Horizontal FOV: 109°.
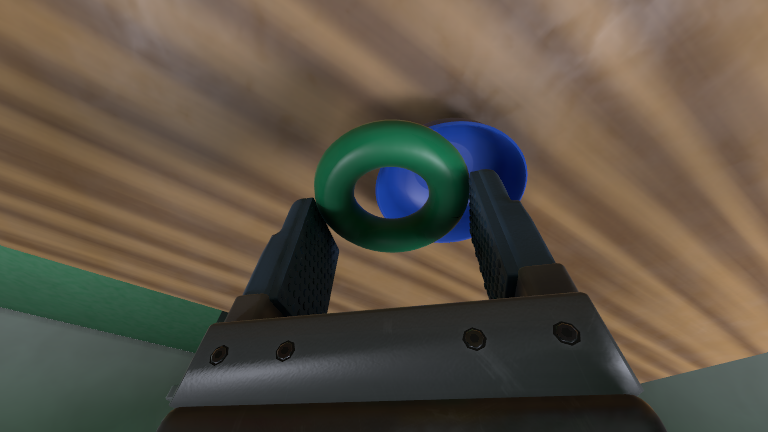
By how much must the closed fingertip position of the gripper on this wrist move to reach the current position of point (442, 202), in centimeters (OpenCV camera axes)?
(1.9, -0.6, -1.4)

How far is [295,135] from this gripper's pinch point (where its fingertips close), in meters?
0.118

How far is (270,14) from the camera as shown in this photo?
155 millimetres

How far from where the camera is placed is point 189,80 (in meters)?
0.180

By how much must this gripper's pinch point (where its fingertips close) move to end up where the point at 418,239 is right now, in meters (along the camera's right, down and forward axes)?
(0.011, 0.011, 0.001)

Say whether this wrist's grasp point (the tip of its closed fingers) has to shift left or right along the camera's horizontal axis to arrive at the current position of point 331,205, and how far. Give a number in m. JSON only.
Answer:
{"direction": "left", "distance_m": 0.028}

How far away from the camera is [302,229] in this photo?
0.110 m

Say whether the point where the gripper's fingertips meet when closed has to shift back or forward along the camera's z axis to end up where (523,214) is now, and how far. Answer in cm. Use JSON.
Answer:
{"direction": "back", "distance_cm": 4.3}

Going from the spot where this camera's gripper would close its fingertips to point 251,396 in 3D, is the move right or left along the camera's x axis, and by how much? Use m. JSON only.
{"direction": "left", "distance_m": 0.034}

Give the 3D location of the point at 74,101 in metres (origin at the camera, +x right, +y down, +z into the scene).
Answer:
(-0.217, -0.080, 0.192)

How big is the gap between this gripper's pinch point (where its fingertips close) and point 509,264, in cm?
6.3

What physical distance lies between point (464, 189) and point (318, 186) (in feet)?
0.199

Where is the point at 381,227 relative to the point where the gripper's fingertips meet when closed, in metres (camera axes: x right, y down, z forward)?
(-0.007, 0.006, 0.003)

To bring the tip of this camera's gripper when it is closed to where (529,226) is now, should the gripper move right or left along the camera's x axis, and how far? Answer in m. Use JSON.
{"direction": "right", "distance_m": 0.039}

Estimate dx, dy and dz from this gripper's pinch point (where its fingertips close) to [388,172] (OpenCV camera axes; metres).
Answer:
(-0.002, -0.032, 0.068)

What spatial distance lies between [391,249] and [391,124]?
0.062 meters

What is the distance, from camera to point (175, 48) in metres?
0.168

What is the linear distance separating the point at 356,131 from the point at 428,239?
60mm

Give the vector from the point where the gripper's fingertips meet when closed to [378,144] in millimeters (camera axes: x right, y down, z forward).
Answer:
(-8, -26, -31)

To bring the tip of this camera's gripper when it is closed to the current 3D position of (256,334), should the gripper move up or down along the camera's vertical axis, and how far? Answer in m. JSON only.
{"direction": "down", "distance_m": 0.030}
